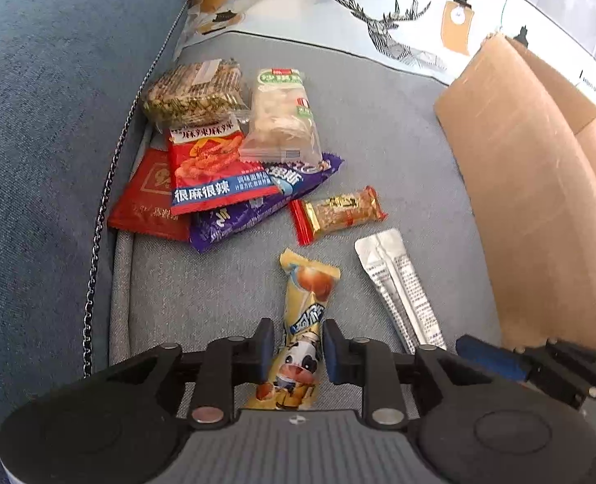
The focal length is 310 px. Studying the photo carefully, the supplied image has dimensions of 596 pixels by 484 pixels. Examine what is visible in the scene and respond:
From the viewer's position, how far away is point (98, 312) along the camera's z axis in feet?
0.460

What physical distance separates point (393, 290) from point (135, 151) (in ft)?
0.694

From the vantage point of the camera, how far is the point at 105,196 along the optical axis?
0.155 m

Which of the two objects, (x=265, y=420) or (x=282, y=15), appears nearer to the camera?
(x=265, y=420)

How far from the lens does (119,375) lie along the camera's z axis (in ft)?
0.235

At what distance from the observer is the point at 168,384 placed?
0.073 meters

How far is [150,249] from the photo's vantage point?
0.183 m

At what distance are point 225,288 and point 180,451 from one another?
0.139 metres

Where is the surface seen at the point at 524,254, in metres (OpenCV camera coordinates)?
(0.184, 0.008, 0.199)

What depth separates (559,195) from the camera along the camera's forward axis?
0.534 feet

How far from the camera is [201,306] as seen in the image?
17.6 centimetres

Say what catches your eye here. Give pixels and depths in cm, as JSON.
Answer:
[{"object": "woven grey sofa", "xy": [390, 141], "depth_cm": 26.7}, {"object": "nut bar", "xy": [341, 213], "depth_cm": 21.0}, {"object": "yellow stick", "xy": [304, 326], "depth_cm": 14.5}]

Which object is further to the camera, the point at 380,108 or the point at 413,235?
the point at 380,108

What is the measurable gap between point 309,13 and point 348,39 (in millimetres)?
70

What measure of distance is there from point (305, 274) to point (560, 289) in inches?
7.44

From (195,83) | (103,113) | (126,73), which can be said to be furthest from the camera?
(195,83)

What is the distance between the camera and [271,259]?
19.8 centimetres

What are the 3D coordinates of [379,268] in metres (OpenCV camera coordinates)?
(0.055, 0.018, 0.204)
